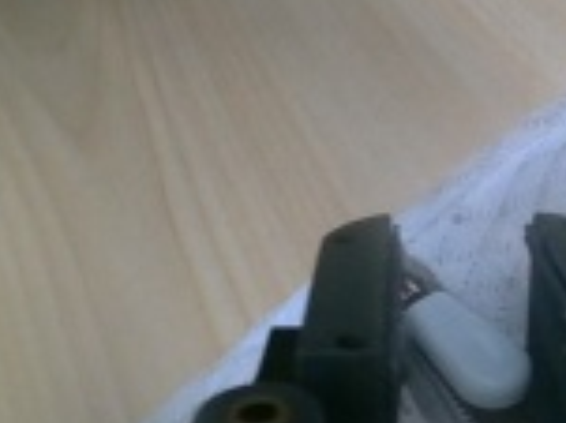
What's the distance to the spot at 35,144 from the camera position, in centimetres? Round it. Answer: The depth is 17 cm.
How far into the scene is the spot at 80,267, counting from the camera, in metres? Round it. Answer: It's about 0.15 m away.
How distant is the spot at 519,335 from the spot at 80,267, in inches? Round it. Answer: 3 in or so.
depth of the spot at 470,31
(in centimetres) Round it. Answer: About 15 cm from the camera.
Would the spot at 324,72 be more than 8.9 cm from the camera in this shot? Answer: yes
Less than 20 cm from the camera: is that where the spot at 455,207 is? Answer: yes
